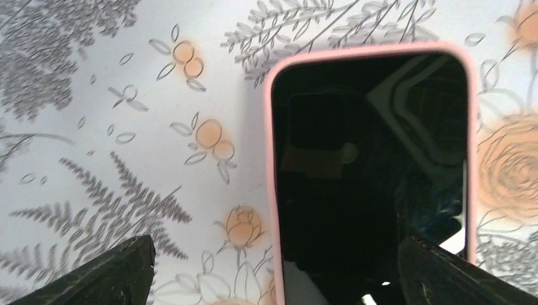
Could the gripper sweep through the whole right half of the photo and hit the phone? yes
Would the phone sit on the left once the photo is rotated through 180 degrees? yes
